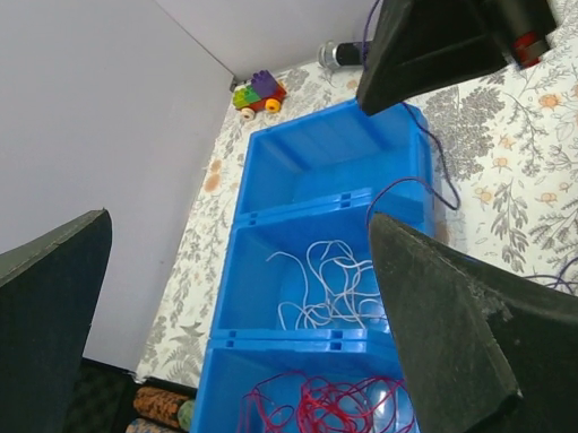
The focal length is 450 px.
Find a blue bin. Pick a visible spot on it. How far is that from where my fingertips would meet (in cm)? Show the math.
Where the fingertips would meet: at (240, 222), depth ~ 14.9 cm
Blue bin: at (327, 156), depth ~ 67.6 cm
Forward = object depth - fingertip depth = 67.6 - 14.9 = 52.7 cm
Right of the fingertips ~ 12.8 cm
Down from the fingertips ~ -3.7 cm
Total distance = sqrt(forward**2 + right**2 + down**2) = sqrt(52.7**2 + 12.8**2 + (-3.7)**2) = 54.4 cm
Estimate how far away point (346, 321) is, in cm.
53.8
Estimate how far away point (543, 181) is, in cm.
48.2
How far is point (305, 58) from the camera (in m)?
0.930
